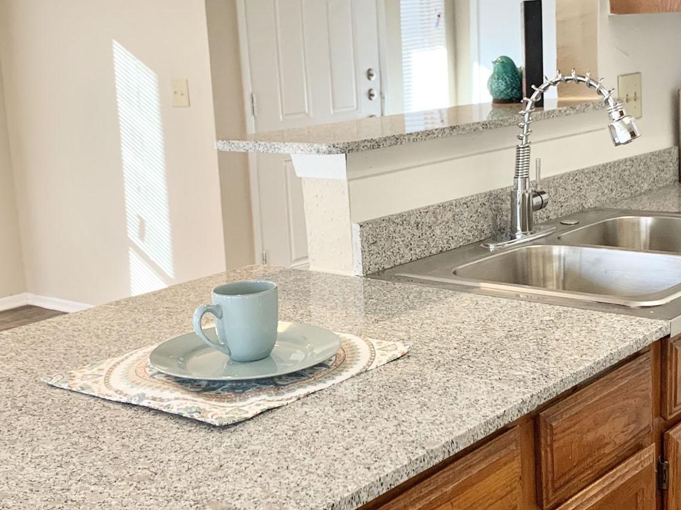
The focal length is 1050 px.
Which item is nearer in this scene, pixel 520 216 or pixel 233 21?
pixel 520 216

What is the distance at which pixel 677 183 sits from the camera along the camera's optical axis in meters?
2.89

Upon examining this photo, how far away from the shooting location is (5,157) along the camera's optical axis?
5.55 metres

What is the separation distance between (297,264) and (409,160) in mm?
2727

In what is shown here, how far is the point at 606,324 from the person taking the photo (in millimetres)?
1568

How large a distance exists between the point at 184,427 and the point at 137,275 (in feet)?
12.8

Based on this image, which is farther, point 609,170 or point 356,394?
point 609,170

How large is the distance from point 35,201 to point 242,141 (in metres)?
3.76

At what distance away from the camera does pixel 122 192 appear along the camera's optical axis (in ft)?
16.5

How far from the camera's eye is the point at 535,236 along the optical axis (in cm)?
224

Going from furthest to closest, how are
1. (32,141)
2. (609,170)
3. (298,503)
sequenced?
1. (32,141)
2. (609,170)
3. (298,503)

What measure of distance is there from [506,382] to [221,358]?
0.37 metres

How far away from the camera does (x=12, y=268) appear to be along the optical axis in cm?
564

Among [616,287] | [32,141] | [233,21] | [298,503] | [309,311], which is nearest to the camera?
[298,503]

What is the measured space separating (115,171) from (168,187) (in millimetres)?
423

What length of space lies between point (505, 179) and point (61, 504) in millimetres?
1492

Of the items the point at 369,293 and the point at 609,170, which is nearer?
the point at 369,293

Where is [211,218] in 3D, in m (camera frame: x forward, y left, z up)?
(4.57, 0.56, 0.16)

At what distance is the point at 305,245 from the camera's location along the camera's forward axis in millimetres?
4931

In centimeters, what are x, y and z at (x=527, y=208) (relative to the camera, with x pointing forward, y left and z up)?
(222, -39, 10)

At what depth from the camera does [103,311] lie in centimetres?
179

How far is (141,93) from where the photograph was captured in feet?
15.7

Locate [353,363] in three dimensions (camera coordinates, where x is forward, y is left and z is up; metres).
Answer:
(1.42, -0.02, -0.15)
